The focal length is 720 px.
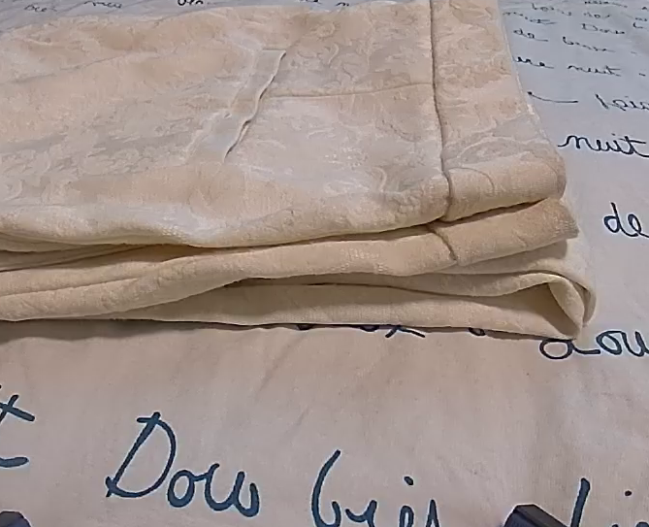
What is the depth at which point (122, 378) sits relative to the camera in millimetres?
178

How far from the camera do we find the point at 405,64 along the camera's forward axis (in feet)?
0.929

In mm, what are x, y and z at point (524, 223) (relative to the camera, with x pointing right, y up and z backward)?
(54, 11, -190)

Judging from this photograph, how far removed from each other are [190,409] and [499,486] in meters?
0.074

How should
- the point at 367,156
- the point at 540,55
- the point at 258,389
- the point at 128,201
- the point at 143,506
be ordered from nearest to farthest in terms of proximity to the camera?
1. the point at 143,506
2. the point at 258,389
3. the point at 128,201
4. the point at 367,156
5. the point at 540,55

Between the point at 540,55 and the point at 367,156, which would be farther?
the point at 540,55

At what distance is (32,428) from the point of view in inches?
6.38

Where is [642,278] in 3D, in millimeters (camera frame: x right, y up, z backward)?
(103, -2, -219)

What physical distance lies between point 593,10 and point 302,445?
0.588 meters

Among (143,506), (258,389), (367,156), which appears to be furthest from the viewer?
(367,156)

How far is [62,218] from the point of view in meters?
0.185

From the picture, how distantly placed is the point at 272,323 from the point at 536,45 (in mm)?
359

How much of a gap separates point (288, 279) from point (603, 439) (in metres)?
0.093

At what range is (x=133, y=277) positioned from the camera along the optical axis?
7.34 inches

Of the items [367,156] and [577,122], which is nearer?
[367,156]

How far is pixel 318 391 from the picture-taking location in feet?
0.573

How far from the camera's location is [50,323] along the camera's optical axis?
19.3 centimetres

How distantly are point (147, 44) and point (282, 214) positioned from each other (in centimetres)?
17.1

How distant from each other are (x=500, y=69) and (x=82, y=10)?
0.420 m

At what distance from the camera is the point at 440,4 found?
1.041 feet

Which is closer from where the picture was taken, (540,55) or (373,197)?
(373,197)

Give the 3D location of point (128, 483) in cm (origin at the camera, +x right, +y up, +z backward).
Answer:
(-4.3, -4.8, -14.9)

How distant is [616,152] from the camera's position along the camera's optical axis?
11.95 inches
